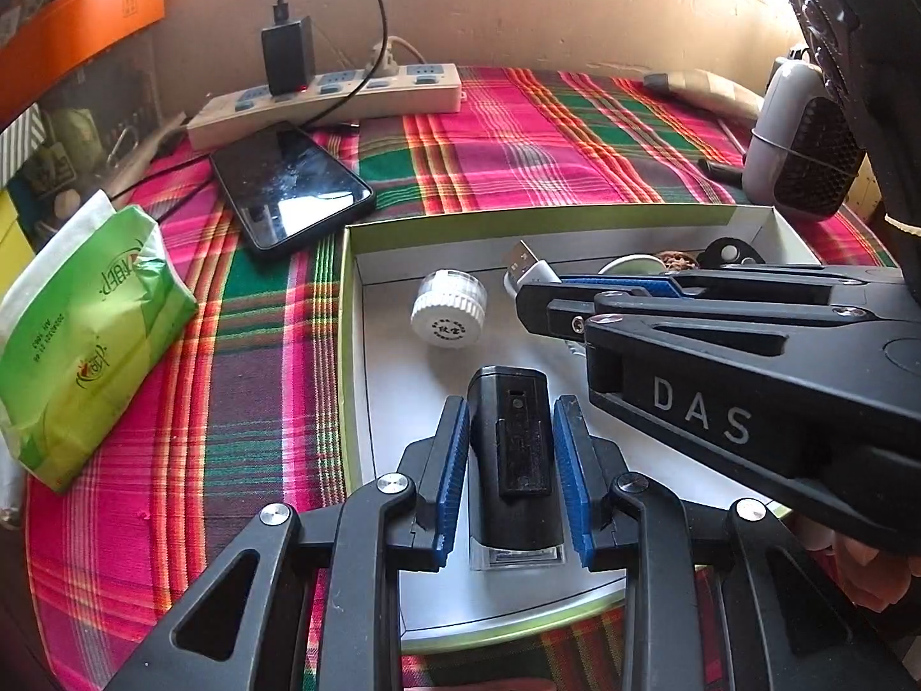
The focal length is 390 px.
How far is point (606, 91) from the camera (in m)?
0.397
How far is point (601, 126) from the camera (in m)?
0.321
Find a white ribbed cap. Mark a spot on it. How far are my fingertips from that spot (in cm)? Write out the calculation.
Where the fingertips would meet: at (509, 410), depth ≈ 13.1 cm
White ribbed cap: at (448, 299), depth ≈ 13.5 cm
Ahead = object depth − fingertip depth = 13.5 − 13.1 = 0.4 cm
Right of the fingertips ≈ -2.1 cm
Down from the fingertips ≈ -3.8 cm
Total distance = √(ahead² + right² + down²) = √(0.4² + (-2.1)² + (-3.8)²) = 4.4 cm
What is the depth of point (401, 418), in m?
0.133
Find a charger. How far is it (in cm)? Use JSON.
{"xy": [287, 57], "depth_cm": 23.7}
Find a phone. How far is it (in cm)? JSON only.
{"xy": [291, 191], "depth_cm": 19.8}
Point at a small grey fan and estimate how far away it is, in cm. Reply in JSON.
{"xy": [798, 143], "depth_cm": 21.2}
